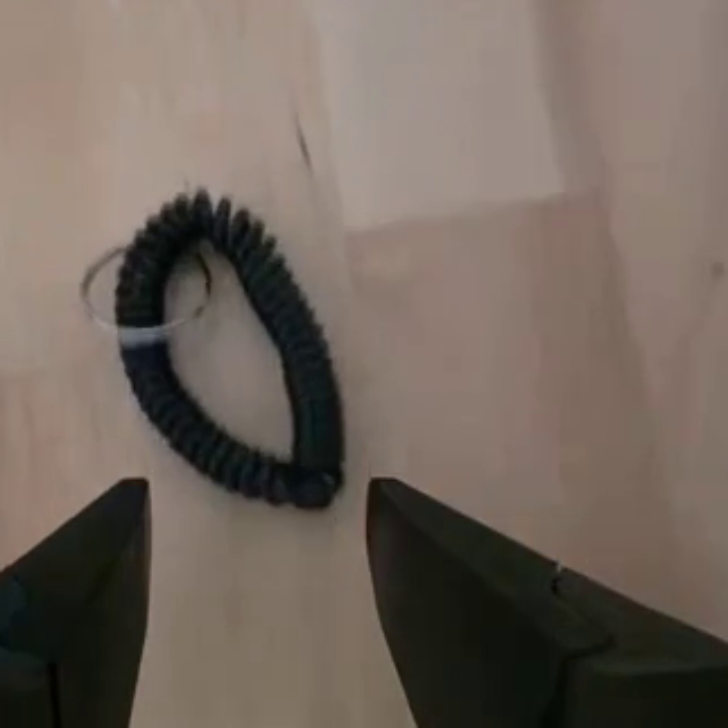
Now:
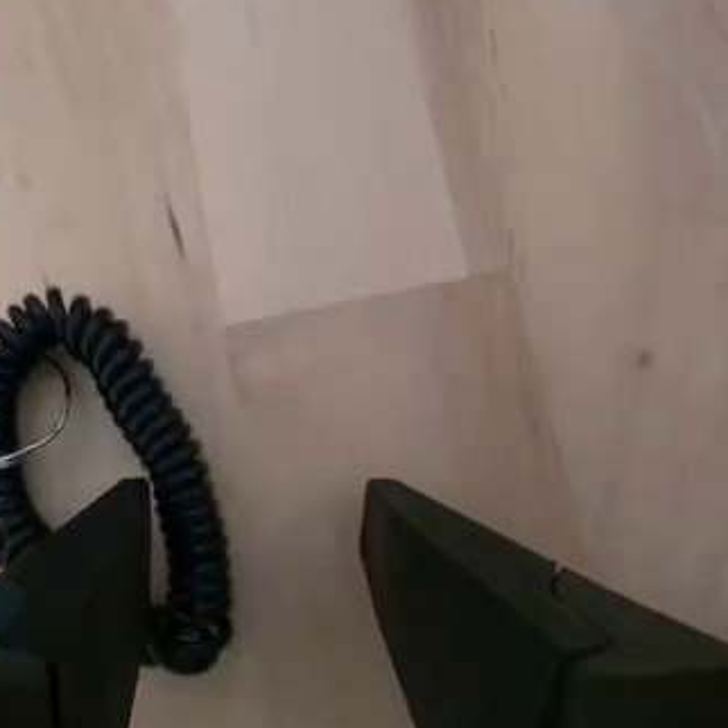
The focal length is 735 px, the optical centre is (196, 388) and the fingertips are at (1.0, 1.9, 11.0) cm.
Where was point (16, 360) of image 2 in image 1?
[167, 250]
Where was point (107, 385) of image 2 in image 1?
[247, 274]
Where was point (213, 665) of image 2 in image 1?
[330, 507]
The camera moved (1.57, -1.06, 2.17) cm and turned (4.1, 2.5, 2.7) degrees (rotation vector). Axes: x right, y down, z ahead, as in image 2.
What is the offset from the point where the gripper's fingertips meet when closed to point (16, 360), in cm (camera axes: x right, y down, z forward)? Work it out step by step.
Match in image 1: (167, 250)
Lens distortion: small
Corrected for the turn = (167, 250) rotated by (-4.1, -2.5, -2.7) degrees = (130, 306)
Shift in x = 130 - 16 = 114 px
Pixels from centre = 130 - 196 = -66 px
Depth = (focal length · move right - pixels from centre · move ahead) / shift = (735 · 1.57 - (-66) · 2.17) / 114 = (1153.95 - (-143.22)) / 114 = 1297.17 / 114 = 11.4 cm
Right of the camera = (x - centre x) · depth / focal length = (16 - 196) · 11.4 / 735 = -2.8 cm
Down from the camera = (y - centre y) · depth / focal length = (360 - 388) · 11.4 / 735 = -0.4 cm
Offset = (right, down, depth) - fingertips = (-2.8, -0.4, 11.4) - (1.0, 1.9, 11.0) = (-3.8, -2.3, 0.4) cm
Between the fingers? no
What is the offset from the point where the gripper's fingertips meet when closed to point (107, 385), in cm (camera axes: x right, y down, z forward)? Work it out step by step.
Match in image 1: (247, 274)
Lens distortion: small
Corrected for the turn = (247, 274) rotated by (-4.1, -2.5, -2.7) degrees = (210, 326)
Shift in x = 210 - 107 = 103 px
Pixels from centre = 210 - 196 = 14 px
Depth = (focal length · move right - pixels from centre · move ahead) / shift = (735 · 1.57 - 14 · 2.17) / 103 = (1153.95 - 30.38) / 103 = 1123.57 / 103 = 10.9 cm
Right of the camera = (x - centre x) · depth / focal length = (107 - 196) · 10.9 / 735 = -1.3 cm
Down from the camera = (y - centre y) · depth / focal length = (385 - 388) · 10.9 / 735 = 0.0 cm
Offset = (right, down, depth) - fingertips = (-1.3, 0.0, 10.9) - (1.0, 1.9, 11.0) = (-2.3, -1.9, -0.1) cm
Between the fingers? no
